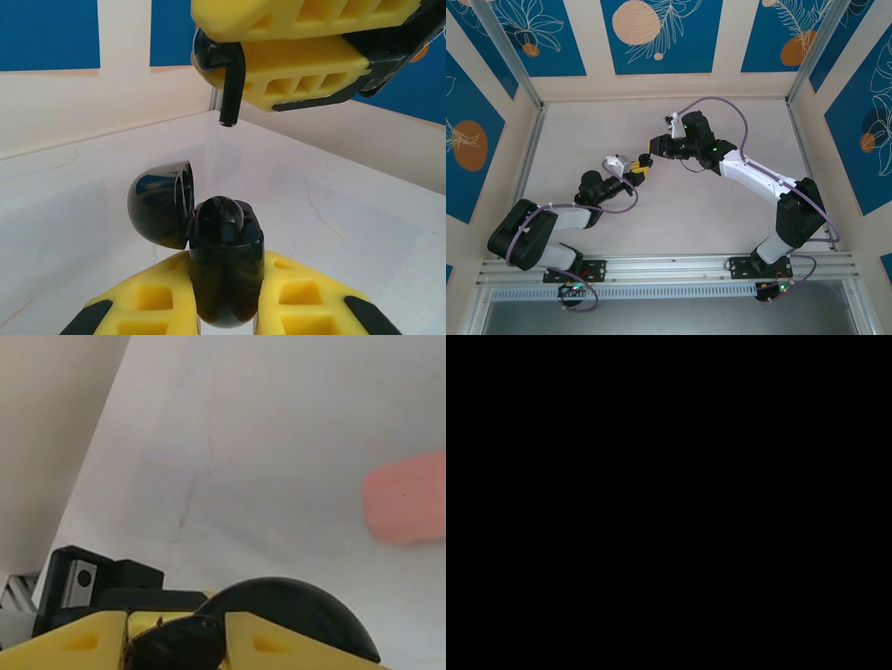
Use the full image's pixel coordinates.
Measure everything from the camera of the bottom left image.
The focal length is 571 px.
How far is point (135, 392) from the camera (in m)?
0.58
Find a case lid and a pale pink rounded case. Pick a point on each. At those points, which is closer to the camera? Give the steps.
Case lid: at (303, 612), depth ≈ 11.9 cm
Pale pink rounded case: at (420, 498), depth ≈ 29.1 cm
Compare the depths: 11.9 < 29.1
Answer: case lid
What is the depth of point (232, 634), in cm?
8.1
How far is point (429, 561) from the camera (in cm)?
29.9
